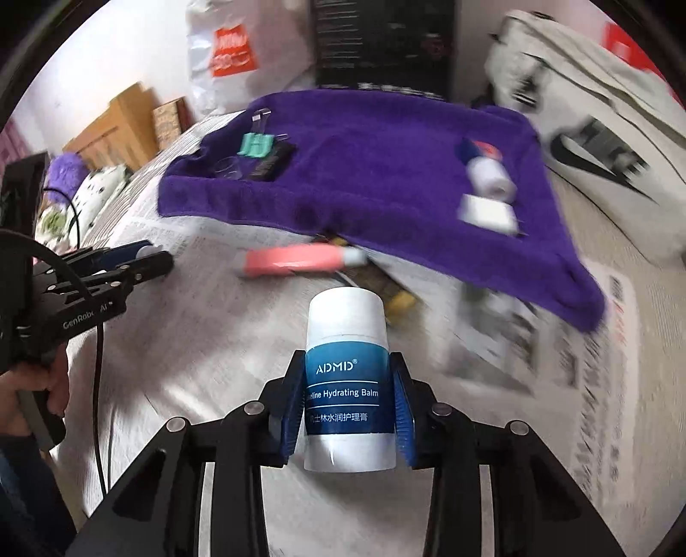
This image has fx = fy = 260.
Of point column 307, row 411 and point column 400, row 129, the shallower in depth is point column 307, row 411.
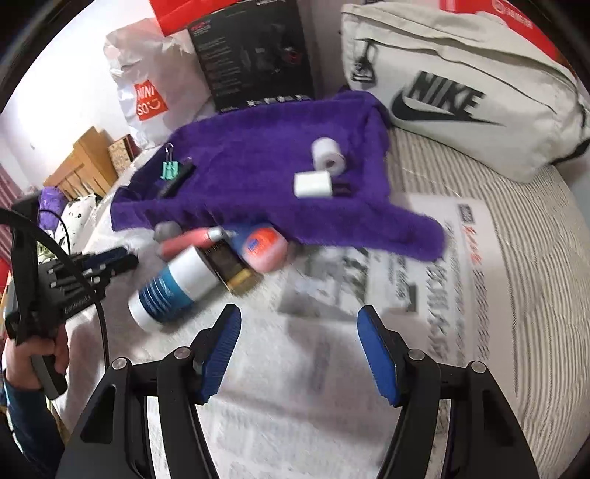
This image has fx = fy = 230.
Of point column 155, row 187 and point column 180, row 251, the shallower in depth is point column 180, row 251.
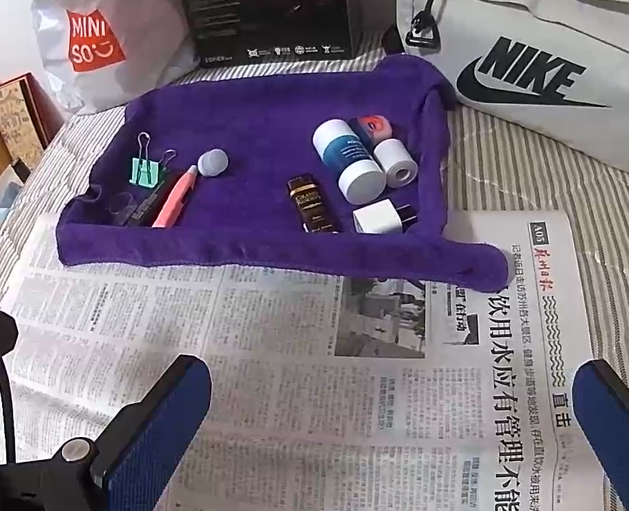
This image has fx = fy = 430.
Of point column 494, row 489 and point column 153, row 225, the shallower in depth is point column 494, row 489.
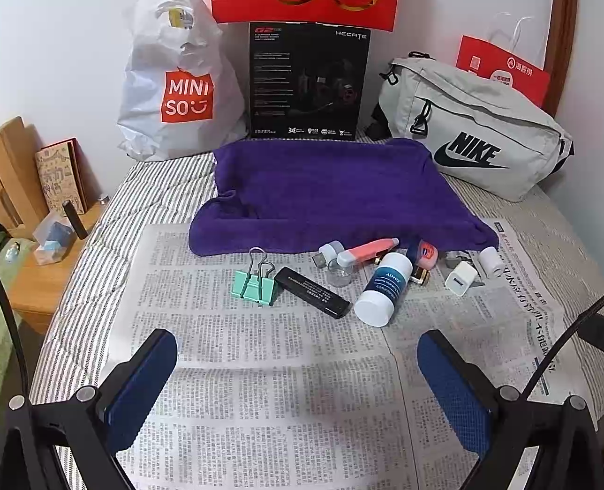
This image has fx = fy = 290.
Of point column 391, row 114 and point column 331, row 240, the shallower in depth is point column 331, row 240.
